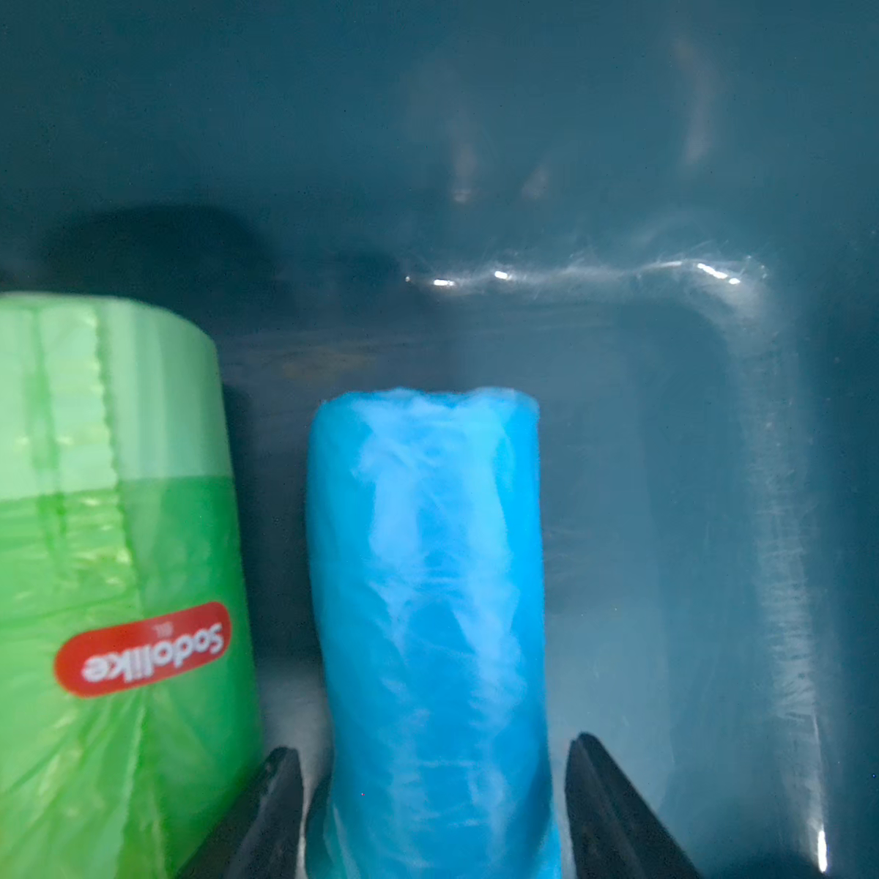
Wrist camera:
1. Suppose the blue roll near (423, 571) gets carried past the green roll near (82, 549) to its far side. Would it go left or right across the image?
Left.
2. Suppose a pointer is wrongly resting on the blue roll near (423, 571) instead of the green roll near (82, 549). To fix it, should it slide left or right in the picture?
Left.
